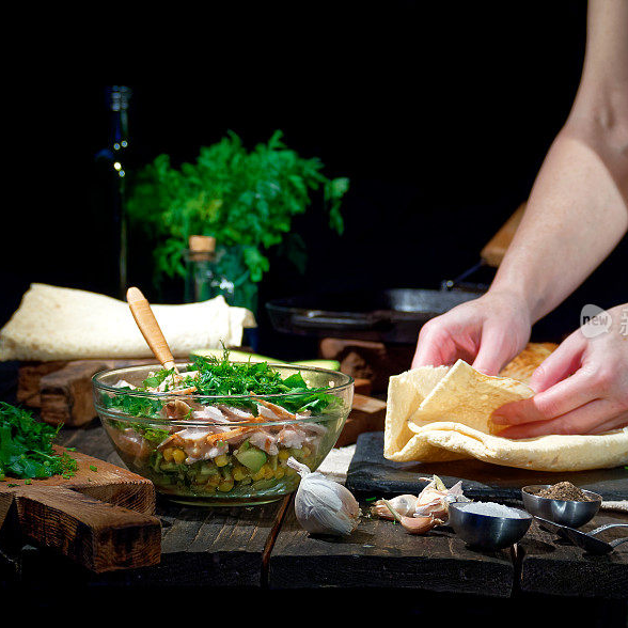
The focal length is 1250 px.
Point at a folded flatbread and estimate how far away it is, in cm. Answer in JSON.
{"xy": [470, 426], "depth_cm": 111.0}
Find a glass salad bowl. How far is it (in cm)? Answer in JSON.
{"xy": [223, 425], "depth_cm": 93.5}
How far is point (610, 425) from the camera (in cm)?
112.0
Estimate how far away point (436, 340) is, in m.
1.149
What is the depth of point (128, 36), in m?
2.018
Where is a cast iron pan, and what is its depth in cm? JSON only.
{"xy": [365, 313], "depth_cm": 139.6}
